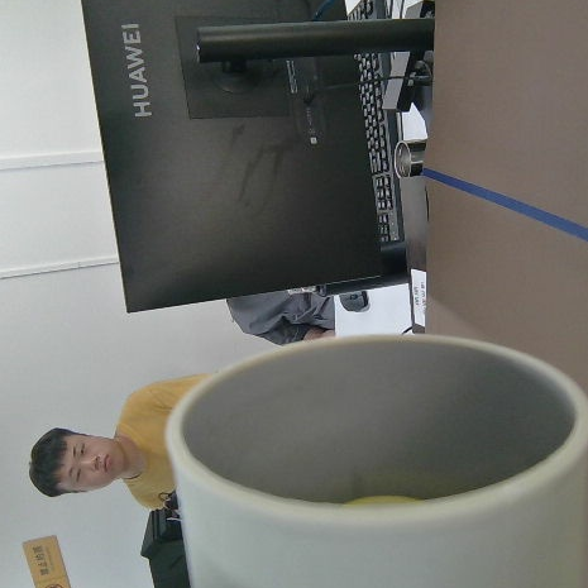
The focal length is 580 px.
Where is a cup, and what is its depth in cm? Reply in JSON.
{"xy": [473, 430], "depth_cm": 14.3}
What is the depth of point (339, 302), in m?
1.44
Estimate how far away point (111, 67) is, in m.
0.65
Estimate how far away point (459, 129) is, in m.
0.58
